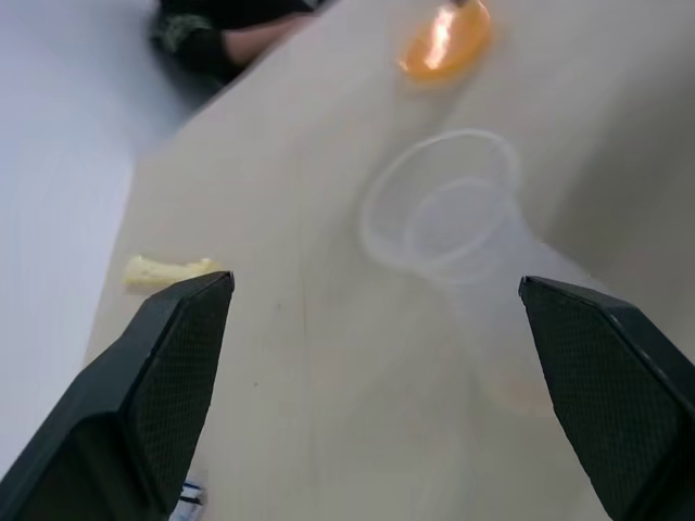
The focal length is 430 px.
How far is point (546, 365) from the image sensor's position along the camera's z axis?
0.092 meters

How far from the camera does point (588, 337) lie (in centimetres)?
7.5

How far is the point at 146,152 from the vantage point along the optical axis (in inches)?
33.91

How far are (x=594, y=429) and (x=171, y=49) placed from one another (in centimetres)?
119.0

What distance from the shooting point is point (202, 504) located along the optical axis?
33.2 centimetres

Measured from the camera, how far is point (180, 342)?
0.227 feet

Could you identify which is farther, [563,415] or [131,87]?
[131,87]

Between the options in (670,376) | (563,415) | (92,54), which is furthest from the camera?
(92,54)

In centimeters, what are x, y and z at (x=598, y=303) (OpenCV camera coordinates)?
(4.4, 0.7, 7.4)

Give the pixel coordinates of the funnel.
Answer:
(440,200)

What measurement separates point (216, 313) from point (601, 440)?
7.4 centimetres

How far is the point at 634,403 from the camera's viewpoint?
0.064 m

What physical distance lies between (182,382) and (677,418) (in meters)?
0.073

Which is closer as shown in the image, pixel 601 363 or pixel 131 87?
pixel 601 363

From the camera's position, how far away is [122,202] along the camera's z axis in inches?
30.86

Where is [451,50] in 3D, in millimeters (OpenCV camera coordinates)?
(99, -203, 405)

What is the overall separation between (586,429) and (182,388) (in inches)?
2.77

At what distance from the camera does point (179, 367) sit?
69 mm
